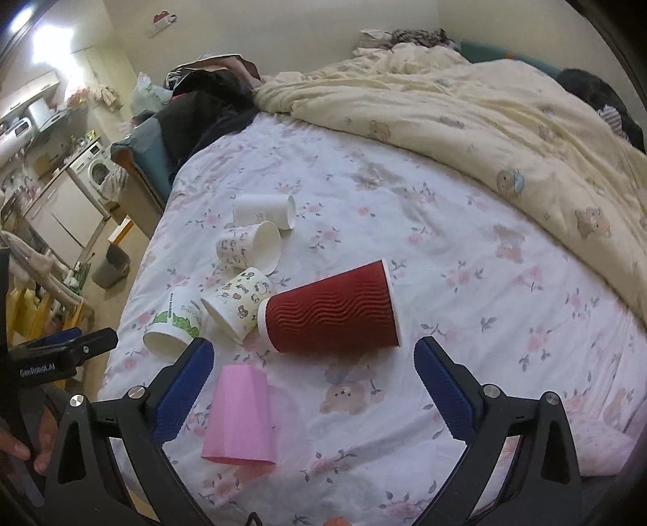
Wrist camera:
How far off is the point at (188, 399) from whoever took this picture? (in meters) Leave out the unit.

0.083

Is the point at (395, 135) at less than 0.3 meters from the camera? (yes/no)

no

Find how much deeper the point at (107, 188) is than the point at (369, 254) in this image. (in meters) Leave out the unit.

0.350

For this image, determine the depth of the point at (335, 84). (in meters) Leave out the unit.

0.629

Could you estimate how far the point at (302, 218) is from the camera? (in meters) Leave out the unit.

0.396

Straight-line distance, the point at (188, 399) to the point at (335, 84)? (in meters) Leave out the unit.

0.849

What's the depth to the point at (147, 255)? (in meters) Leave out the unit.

0.413

